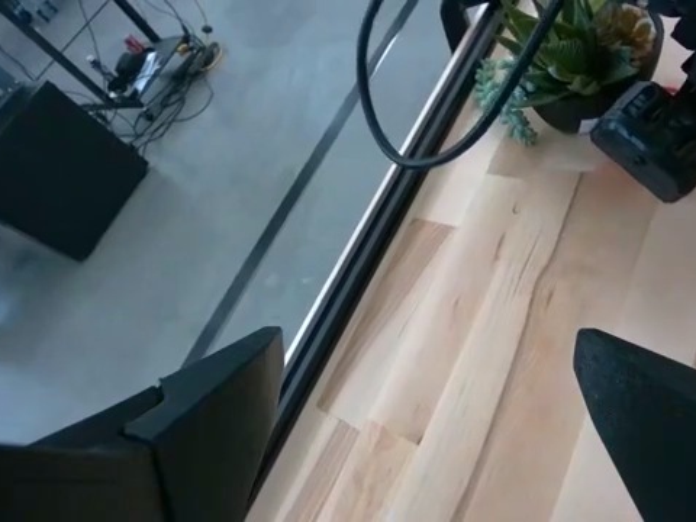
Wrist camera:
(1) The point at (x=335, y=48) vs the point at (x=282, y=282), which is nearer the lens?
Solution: the point at (x=282, y=282)
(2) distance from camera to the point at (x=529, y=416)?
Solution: 0.28 meters
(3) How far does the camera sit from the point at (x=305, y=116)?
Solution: 2.13 meters
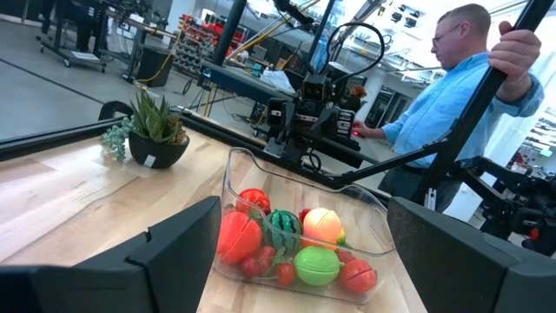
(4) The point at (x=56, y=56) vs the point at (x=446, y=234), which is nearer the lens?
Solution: the point at (x=446, y=234)
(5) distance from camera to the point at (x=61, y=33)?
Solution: 3.14 meters
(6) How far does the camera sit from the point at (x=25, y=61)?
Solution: 2.54 meters
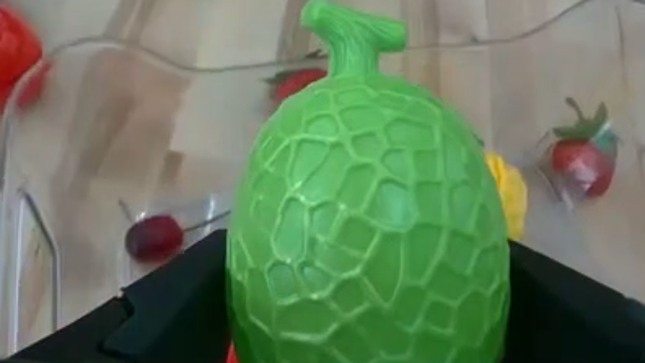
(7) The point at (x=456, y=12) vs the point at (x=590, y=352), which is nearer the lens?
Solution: the point at (x=590, y=352)
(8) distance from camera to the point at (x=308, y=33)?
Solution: 0.32 meters
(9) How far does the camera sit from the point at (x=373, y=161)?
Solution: 0.08 meters
